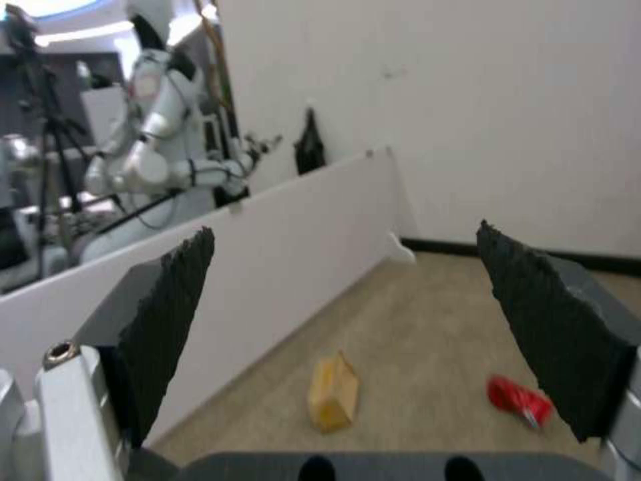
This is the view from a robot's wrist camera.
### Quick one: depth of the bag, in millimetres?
Seen from the camera, the bag lies at a depth of 790 mm.

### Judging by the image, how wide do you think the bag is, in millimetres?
For the bag, the width is 131 mm.

